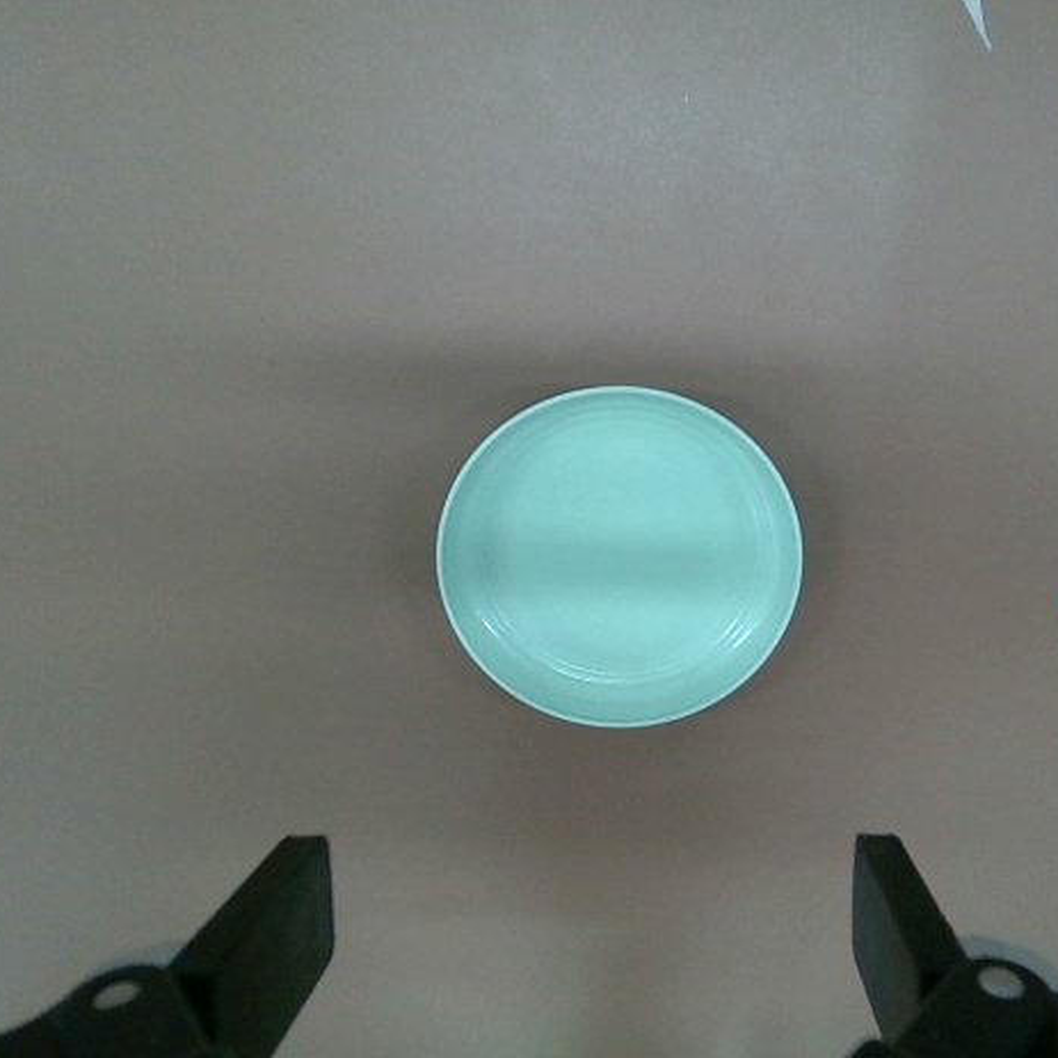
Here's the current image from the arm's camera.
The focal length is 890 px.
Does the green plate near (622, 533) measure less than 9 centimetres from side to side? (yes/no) No
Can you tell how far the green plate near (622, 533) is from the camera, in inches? Roughly 19.7 inches
